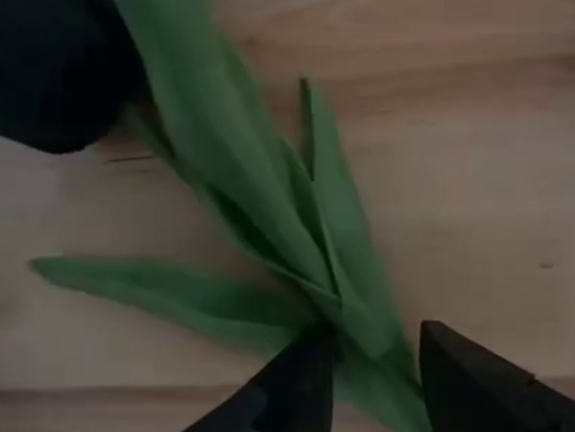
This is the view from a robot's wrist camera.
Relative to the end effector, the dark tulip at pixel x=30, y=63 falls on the left.
